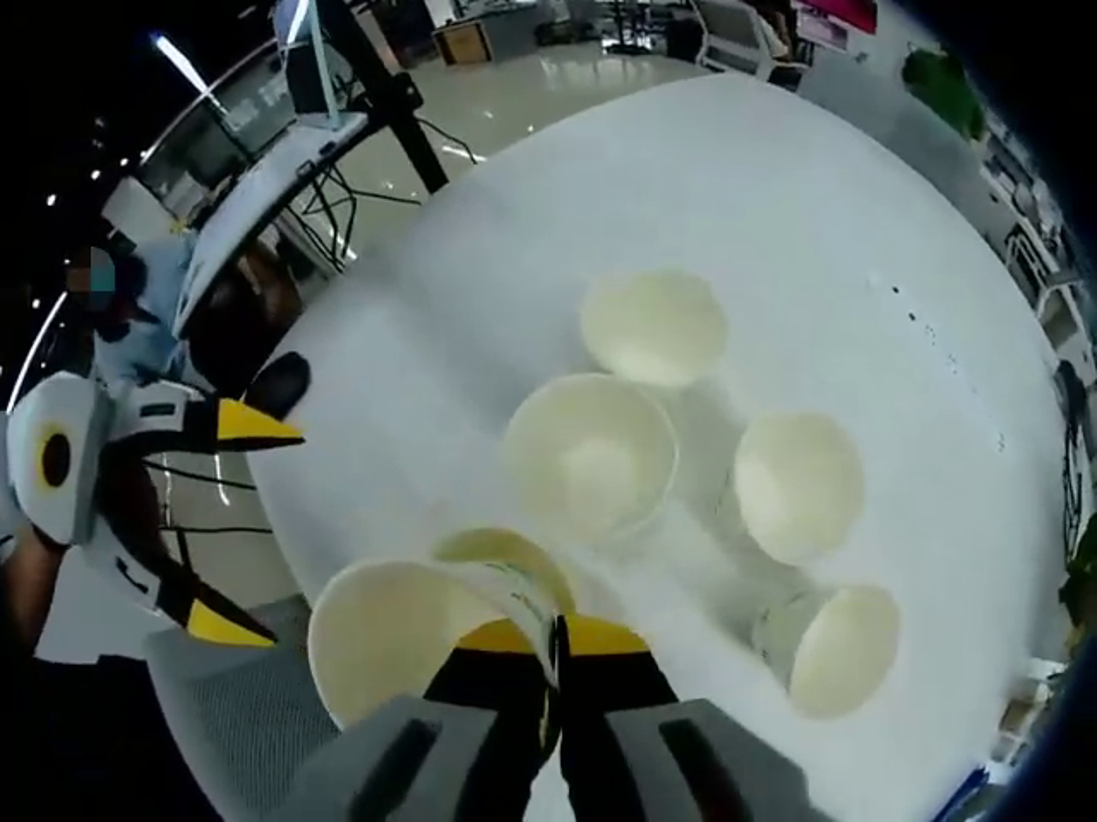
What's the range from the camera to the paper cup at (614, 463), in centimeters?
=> Looks like 22.5 cm.
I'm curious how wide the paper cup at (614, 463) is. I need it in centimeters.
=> Maybe 7.1 cm.
